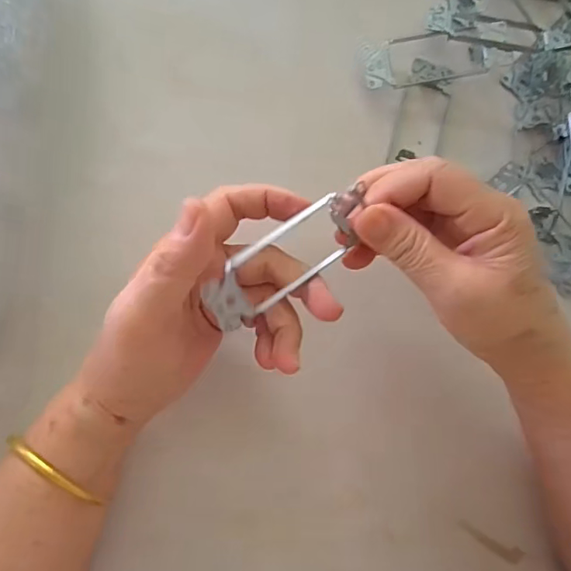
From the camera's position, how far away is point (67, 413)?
257mm

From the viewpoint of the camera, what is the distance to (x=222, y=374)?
321mm

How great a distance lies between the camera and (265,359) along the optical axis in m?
0.289

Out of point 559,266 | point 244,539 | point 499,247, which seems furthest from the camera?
point 559,266

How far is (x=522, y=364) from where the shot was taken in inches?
10.27

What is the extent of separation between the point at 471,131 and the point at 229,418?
27.3cm

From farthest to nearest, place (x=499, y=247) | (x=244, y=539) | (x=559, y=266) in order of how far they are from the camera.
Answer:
(x=559, y=266)
(x=244, y=539)
(x=499, y=247)

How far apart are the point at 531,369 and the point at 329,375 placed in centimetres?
12.2

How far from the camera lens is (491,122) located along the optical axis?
378 mm

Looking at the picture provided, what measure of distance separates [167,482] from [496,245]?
0.238m

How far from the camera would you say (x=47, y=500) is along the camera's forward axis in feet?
0.847

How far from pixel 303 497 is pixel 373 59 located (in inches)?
12.29

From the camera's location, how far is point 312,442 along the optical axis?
0.327 m

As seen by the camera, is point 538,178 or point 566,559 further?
point 538,178

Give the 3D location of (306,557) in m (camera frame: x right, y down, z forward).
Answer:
(0.013, 0.175, 0.321)

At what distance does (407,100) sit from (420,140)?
0.106 feet

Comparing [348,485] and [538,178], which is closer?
[348,485]

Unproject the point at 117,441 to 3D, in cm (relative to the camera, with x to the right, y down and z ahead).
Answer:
(-9.0, 8.3, 26.7)

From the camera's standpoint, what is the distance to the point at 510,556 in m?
0.342

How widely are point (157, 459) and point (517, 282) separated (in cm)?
23.4

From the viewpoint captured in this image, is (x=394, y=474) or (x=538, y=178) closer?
(x=394, y=474)

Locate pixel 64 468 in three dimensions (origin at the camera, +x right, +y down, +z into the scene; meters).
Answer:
(-0.114, 0.095, 0.257)

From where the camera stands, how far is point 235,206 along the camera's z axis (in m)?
0.274
